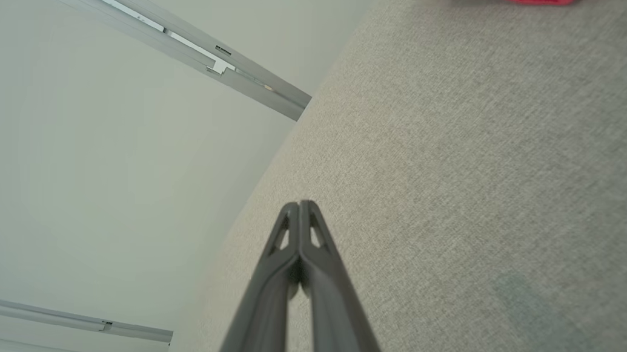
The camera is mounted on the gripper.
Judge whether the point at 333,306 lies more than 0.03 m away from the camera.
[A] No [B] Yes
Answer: B
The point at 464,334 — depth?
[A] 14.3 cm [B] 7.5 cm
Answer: A
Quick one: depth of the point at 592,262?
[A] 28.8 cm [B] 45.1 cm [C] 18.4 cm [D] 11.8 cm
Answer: D
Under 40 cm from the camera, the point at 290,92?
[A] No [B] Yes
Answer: A
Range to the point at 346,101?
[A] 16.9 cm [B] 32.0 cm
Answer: B
